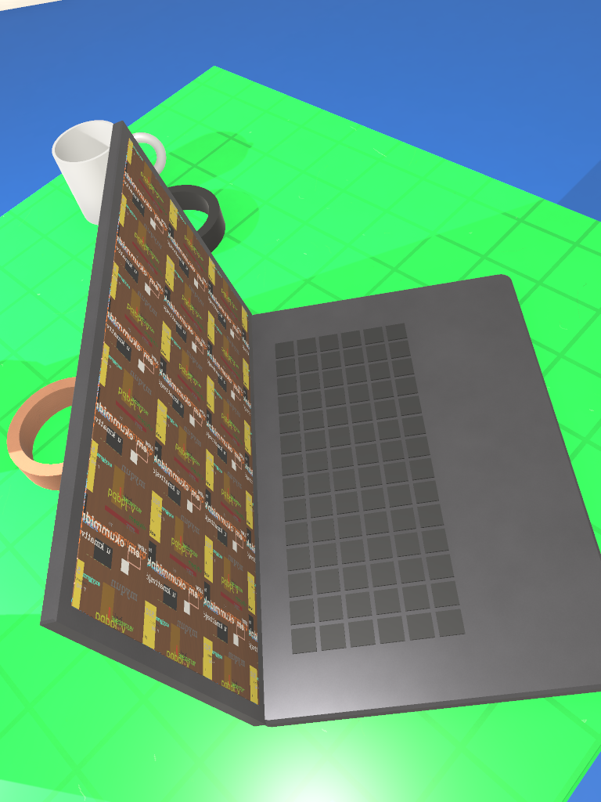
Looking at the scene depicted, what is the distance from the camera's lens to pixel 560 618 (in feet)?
1.52

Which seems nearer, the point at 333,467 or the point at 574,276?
the point at 333,467

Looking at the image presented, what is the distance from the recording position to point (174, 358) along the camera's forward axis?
1.552ft

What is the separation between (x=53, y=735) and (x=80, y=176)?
510 millimetres

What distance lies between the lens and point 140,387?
41.8 centimetres

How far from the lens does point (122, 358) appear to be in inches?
16.00

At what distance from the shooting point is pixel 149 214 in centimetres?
49.6

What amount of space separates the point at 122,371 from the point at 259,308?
0.29 m

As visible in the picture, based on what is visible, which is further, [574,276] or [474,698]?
[574,276]

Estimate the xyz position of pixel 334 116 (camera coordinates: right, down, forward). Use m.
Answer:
(0.038, -0.319, 0.828)

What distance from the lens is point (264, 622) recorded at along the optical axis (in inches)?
19.41

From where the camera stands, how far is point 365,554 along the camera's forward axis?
20.04 inches

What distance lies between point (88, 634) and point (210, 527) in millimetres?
149

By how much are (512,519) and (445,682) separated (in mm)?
119

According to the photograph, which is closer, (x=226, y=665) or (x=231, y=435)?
(x=226, y=665)

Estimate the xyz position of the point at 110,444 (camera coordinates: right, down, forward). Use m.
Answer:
(-0.095, 0.022, 0.371)

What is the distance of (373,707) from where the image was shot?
0.45 metres

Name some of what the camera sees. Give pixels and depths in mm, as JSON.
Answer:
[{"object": "laptop", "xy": [313, 489], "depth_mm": 544}]
